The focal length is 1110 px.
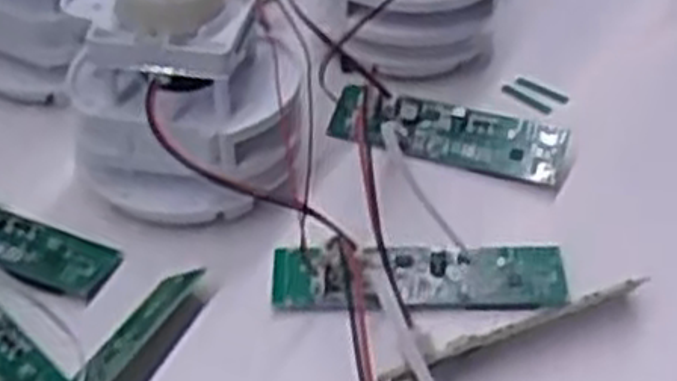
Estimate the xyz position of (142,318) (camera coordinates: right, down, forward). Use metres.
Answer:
(-0.054, 0.035, 0.317)

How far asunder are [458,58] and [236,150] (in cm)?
11.8

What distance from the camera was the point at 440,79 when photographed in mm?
422

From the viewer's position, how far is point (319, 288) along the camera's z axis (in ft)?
1.061

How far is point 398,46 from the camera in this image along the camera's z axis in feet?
1.320

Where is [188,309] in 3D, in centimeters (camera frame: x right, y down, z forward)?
(-4.3, 3.4, 32.6)

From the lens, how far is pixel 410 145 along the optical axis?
1.254 feet

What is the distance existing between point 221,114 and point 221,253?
43mm

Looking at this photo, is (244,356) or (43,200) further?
(43,200)

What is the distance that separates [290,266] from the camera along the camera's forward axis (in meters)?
0.329

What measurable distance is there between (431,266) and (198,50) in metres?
0.093

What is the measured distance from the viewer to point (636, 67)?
0.485 meters

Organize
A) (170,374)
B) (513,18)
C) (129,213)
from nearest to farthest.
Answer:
(170,374) → (129,213) → (513,18)

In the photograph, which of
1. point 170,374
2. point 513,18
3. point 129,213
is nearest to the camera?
point 170,374

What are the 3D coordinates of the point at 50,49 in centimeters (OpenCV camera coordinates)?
(-9.7, -4.8, 38.5)

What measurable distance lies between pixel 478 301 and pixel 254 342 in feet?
0.216

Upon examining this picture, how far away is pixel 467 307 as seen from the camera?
0.326 m

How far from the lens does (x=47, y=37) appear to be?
0.383m

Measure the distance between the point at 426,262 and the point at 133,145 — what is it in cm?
9.4

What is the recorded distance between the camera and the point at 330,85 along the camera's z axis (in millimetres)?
381

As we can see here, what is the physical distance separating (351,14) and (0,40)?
0.398 feet

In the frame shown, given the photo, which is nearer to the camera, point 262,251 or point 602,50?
point 262,251

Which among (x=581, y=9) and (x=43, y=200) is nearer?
(x=43, y=200)
